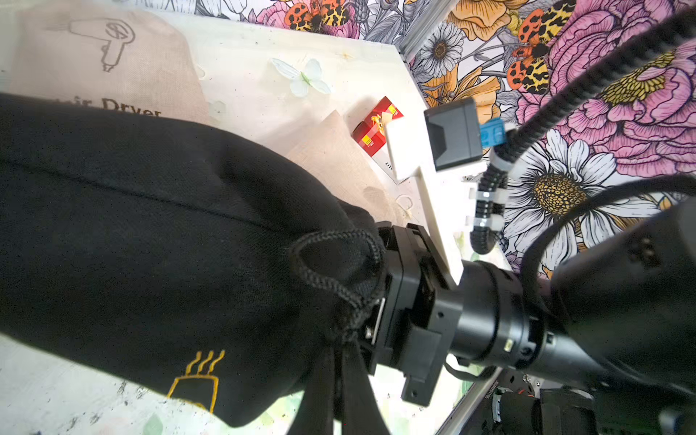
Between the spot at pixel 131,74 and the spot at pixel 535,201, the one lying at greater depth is the spot at pixel 535,201.
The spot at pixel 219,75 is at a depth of 15.2 inches.
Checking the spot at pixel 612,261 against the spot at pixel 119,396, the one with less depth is the spot at pixel 612,261.
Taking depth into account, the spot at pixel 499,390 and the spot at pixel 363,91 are 23.4 inches apart.
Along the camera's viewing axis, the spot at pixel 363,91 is 21.5 inches out.
